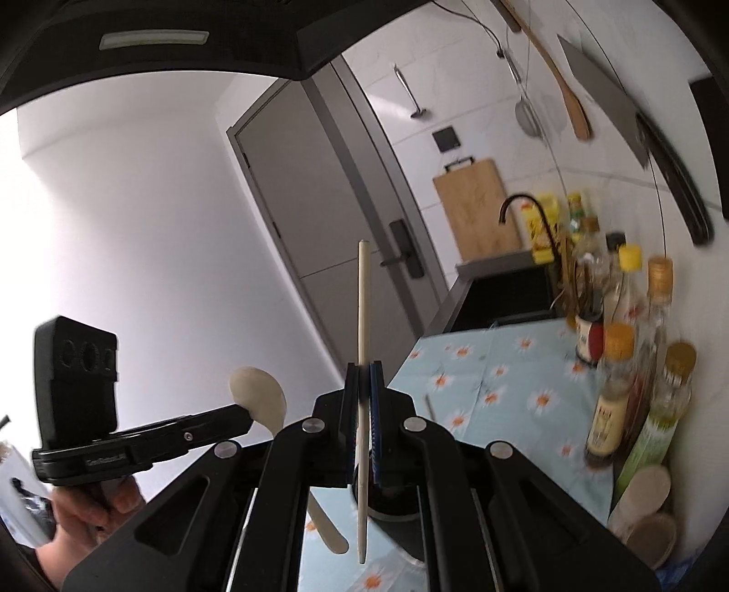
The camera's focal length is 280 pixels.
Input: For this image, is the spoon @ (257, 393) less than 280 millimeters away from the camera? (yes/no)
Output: yes
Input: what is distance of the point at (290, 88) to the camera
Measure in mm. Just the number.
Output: 1099
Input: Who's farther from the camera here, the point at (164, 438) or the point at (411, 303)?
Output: point at (411, 303)
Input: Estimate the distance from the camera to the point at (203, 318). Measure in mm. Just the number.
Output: 1294
